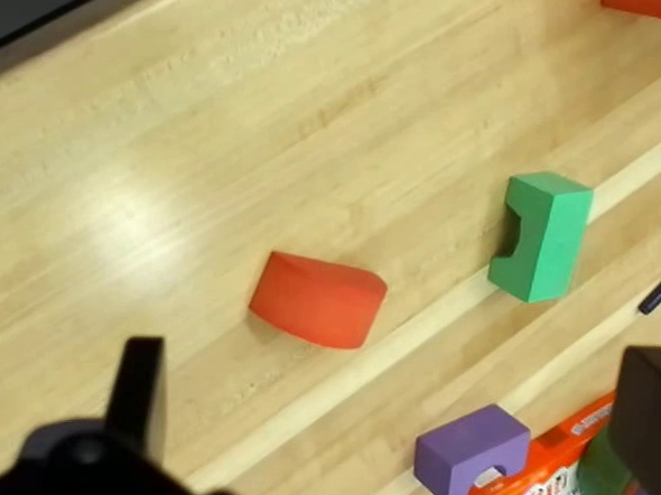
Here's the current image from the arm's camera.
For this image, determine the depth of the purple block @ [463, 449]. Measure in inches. approximately 23.0 in
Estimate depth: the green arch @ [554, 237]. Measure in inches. approximately 20.1 in
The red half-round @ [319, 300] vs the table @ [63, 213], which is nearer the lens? the table
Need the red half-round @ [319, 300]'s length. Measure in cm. approximately 6.8 cm
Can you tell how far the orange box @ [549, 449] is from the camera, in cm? approximately 66.6 cm
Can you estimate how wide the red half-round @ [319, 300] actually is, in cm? approximately 4.6 cm
